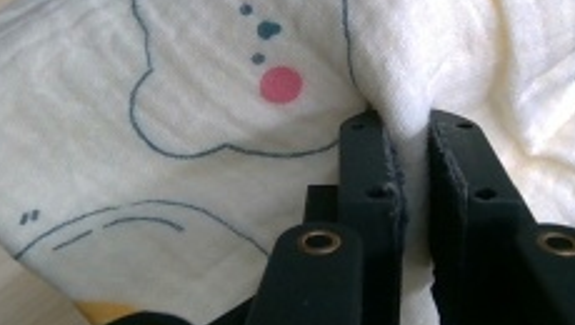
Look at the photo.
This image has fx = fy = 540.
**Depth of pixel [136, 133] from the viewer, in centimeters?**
Pixel [136, 133] sits about 11.7 cm away.

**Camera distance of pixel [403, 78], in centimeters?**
Approximately 10.7 cm.

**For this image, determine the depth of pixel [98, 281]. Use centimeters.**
Close to 11.5 cm.

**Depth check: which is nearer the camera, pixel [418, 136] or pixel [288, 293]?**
Pixel [288, 293] sits closer.

